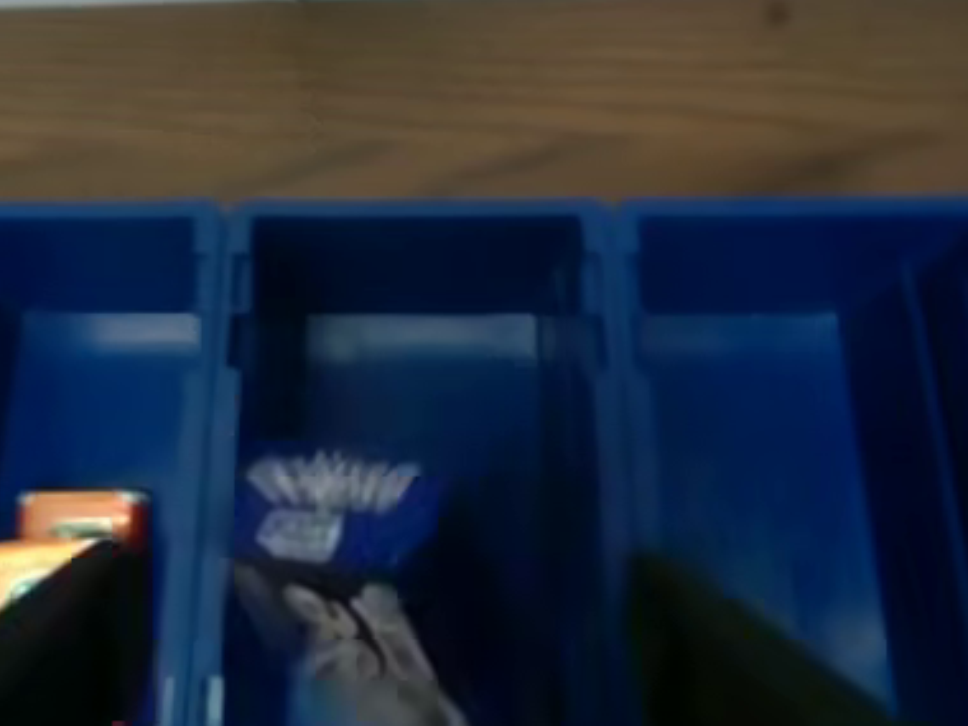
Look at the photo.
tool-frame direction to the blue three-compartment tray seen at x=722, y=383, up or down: down
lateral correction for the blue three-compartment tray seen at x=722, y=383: right
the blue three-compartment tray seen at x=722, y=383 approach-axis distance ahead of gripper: 16 centimetres
